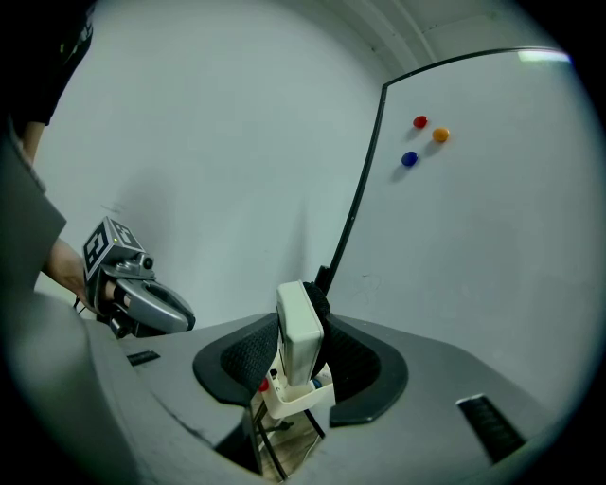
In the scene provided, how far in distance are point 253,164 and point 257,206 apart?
186 millimetres

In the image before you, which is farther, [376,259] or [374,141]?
[374,141]

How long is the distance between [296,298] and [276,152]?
2.193 ft

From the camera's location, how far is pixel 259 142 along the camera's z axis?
540 millimetres

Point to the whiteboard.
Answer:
(491, 246)

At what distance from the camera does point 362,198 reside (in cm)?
26.5

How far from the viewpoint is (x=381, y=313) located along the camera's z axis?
0.173 meters

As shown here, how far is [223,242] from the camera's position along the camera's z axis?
56.6cm

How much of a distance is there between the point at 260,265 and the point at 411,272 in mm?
630

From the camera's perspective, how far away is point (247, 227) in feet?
1.985

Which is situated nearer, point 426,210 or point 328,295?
point 426,210

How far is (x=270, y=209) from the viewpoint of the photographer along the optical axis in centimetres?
64.1

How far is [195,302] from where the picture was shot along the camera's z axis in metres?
0.541

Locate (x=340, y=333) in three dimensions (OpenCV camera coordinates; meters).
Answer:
(0.022, 0.055, 0.075)

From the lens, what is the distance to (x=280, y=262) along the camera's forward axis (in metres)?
0.731

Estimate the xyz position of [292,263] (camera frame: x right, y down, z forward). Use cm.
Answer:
(-6.2, 12.5, 77.0)

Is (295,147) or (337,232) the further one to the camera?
(337,232)

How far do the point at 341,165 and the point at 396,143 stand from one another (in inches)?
25.08

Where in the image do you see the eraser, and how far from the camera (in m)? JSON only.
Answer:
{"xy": [296, 316], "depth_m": 0.096}
